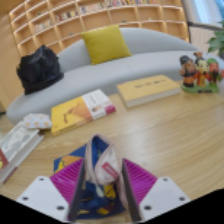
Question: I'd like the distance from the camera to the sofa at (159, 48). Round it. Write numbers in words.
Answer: one hundred twenty centimetres

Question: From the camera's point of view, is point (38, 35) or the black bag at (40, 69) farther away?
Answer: point (38, 35)

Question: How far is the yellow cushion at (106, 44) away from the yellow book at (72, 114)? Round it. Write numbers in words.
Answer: ninety-six centimetres

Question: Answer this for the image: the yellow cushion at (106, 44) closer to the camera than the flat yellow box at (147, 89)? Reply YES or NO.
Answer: NO

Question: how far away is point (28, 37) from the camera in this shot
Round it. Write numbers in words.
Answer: two hundred five centimetres

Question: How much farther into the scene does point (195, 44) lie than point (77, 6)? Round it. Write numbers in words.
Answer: thirty-seven centimetres

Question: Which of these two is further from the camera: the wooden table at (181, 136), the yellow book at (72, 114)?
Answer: the yellow book

